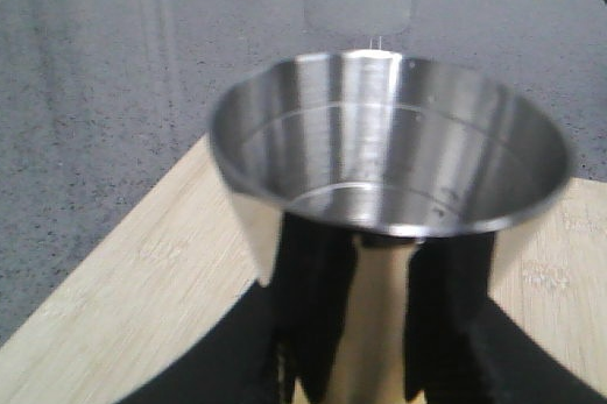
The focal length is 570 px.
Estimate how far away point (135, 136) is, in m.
0.36
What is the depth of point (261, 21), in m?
0.56
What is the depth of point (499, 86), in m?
0.10
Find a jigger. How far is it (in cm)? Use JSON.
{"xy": [383, 168], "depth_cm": 11.9}
